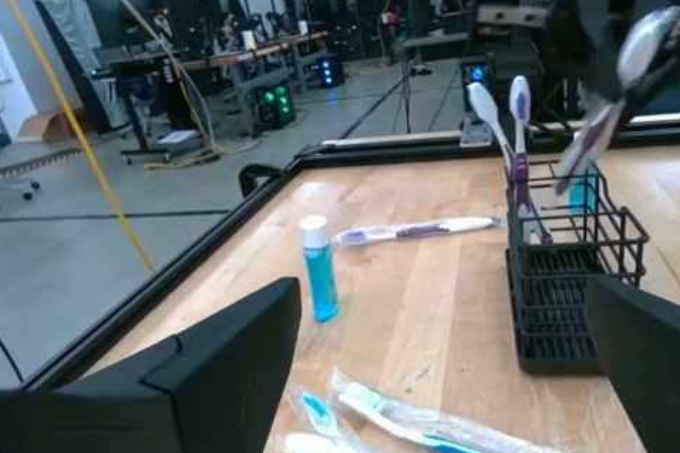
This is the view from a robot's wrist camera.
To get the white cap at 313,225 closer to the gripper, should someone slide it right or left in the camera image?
right
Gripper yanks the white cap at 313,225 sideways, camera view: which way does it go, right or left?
right
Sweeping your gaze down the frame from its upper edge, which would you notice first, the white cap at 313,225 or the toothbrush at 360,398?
the white cap
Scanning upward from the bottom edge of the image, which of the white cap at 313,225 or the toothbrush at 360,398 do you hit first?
the toothbrush
